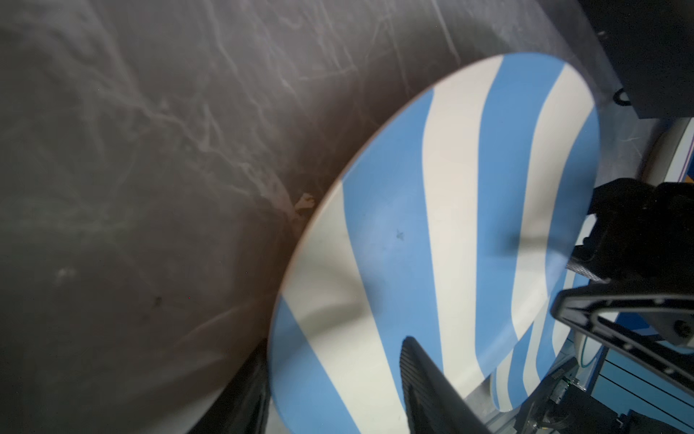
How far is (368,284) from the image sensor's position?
0.301 ft

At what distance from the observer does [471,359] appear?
15.5 cm

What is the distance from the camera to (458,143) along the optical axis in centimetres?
8.9

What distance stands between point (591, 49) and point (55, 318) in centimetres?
29.6

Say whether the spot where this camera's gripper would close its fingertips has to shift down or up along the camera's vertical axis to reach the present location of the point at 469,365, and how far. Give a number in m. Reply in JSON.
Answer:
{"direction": "down", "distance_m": 0.041}

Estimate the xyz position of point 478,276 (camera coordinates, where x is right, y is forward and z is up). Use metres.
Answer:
(0.074, 0.129, -0.032)

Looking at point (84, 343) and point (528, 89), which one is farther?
point (528, 89)

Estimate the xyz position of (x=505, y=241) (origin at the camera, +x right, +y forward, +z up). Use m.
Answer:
(0.089, 0.130, -0.014)

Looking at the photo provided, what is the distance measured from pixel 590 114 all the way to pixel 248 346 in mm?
187

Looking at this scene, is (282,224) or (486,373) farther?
(486,373)

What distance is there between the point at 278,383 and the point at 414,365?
0.150ft

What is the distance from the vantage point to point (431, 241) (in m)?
0.10

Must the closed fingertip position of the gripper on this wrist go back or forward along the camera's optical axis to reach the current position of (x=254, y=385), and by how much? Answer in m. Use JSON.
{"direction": "back", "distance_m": 0.025}

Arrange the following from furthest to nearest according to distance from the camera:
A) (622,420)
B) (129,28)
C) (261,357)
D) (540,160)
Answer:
(622,420) > (540,160) > (261,357) > (129,28)

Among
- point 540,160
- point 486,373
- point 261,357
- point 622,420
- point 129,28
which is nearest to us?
point 129,28

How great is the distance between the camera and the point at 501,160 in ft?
0.34

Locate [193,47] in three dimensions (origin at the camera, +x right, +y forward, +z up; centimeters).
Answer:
(-3.7, 6.1, 3.9)

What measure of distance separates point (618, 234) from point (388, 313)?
0.550 feet

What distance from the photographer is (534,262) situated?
0.499ft

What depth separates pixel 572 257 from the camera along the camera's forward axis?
0.17 meters

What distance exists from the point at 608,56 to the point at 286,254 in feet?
0.89

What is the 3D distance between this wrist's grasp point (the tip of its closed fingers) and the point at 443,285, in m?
0.06

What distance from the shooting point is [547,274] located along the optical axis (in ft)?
0.54

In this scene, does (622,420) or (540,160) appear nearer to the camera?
(540,160)

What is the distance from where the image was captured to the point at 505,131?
98mm

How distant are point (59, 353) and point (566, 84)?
19.3cm

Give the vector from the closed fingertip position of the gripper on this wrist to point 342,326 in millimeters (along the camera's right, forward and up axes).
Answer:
(1, -5, 11)
